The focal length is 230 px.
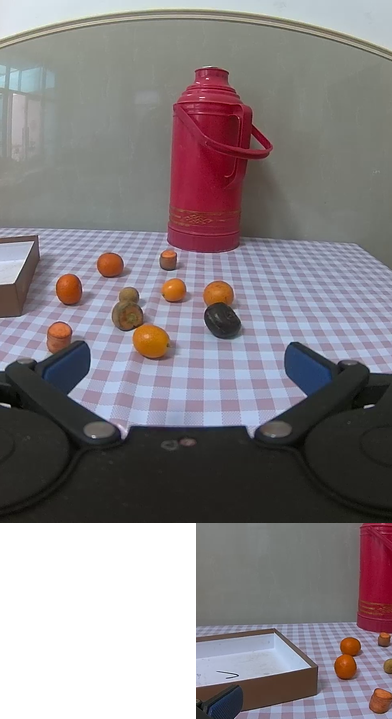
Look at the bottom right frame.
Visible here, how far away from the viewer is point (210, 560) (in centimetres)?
70.3

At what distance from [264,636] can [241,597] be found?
276 millimetres

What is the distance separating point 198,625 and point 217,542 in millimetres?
278

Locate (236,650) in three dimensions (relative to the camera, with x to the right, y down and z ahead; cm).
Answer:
(-12.2, 6.2, 48.1)

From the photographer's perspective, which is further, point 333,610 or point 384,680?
point 333,610

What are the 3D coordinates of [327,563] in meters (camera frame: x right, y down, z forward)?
(0.102, -0.178, 0.703)

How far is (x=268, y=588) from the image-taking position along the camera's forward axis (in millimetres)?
723

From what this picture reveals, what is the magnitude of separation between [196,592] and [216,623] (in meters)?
0.124

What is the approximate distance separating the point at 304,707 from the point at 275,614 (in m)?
0.467

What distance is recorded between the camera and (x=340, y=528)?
2.220 feet

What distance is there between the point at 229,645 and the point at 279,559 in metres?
0.340

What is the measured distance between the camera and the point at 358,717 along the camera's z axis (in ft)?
0.888

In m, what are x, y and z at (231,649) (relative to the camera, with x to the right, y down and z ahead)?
(-0.131, 0.059, 0.478)

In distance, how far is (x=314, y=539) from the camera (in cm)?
68.6

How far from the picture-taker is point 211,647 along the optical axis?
46.1 centimetres

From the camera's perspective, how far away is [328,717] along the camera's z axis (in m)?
0.276

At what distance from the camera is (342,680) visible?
37.0 cm

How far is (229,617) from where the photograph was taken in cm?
74.5

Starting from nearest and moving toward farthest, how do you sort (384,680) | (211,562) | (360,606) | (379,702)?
1. (379,702)
2. (384,680)
3. (360,606)
4. (211,562)

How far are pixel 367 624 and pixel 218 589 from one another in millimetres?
471

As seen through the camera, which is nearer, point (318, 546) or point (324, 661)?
point (324, 661)

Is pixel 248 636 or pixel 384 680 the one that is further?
pixel 248 636

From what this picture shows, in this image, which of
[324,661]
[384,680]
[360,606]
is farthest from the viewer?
[360,606]
